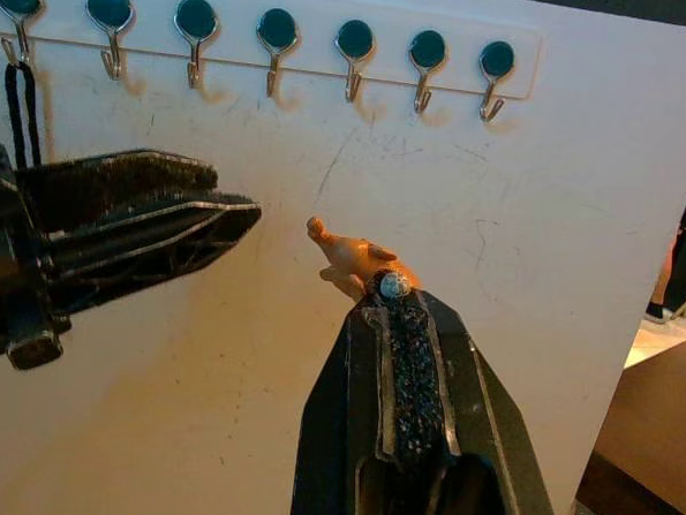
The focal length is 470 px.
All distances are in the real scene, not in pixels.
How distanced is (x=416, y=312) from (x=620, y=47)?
253mm

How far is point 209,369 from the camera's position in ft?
0.95

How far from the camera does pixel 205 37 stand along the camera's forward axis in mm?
226

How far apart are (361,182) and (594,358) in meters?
0.22

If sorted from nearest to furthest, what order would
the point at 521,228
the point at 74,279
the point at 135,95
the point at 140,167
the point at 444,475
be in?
1. the point at 444,475
2. the point at 74,279
3. the point at 140,167
4. the point at 135,95
5. the point at 521,228

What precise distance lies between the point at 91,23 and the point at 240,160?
92 mm

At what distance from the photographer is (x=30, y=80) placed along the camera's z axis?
222mm

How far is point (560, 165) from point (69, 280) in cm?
26.2

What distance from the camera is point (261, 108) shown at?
0.795 feet

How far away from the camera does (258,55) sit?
233mm

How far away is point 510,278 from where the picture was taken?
11.86 inches

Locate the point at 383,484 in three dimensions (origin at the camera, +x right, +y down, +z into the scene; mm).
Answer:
(6, 33, 68)

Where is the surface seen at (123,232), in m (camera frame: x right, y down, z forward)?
(-0.067, -0.008, 0.142)

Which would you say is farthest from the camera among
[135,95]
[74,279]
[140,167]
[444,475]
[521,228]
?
[521,228]

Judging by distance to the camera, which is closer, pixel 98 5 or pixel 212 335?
pixel 98 5

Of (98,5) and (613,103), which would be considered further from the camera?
(613,103)

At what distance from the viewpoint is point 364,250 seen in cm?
12.2

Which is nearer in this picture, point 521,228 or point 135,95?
point 135,95

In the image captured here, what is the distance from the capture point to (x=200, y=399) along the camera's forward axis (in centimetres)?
29.7

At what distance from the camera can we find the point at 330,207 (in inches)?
10.54

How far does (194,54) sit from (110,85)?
1.73 inches

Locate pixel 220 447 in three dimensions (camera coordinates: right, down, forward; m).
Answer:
(-0.082, 0.127, 0.314)

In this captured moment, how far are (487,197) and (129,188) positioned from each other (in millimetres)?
198
